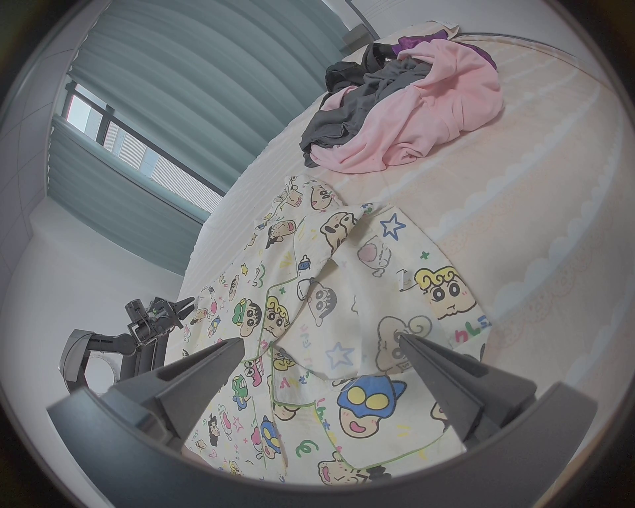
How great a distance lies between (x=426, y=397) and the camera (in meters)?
0.073

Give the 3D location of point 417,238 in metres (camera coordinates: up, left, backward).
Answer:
(0.013, -0.088, -0.138)

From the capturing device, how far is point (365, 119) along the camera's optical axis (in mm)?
200

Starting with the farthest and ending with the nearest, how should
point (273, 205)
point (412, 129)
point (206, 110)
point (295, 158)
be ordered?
point (206, 110), point (295, 158), point (273, 205), point (412, 129)

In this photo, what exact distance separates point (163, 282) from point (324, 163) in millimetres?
2652

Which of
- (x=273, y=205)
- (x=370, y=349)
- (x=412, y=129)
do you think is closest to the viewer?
(x=370, y=349)

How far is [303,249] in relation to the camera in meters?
0.203

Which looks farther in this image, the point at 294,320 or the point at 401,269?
the point at 294,320

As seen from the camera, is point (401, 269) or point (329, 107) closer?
point (401, 269)

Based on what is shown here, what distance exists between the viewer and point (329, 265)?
7.41 inches

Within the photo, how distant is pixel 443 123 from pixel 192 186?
1.929 meters

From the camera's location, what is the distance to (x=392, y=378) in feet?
0.287

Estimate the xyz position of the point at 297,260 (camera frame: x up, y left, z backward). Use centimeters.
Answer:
(-0.8, 2.4, -20.9)

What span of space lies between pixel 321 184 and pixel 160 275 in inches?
105.02

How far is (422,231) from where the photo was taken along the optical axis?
0.457 feet

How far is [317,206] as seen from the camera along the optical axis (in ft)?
0.720

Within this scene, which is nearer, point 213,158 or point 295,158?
point 295,158

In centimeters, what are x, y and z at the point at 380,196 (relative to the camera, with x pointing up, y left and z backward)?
(6.7, -7.5, -19.0)

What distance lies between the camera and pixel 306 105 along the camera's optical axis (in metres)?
1.076

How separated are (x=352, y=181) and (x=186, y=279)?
1.083 metres

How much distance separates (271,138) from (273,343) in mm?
1502

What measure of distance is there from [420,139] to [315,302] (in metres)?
0.222

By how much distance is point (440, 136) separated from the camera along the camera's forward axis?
0.143 metres
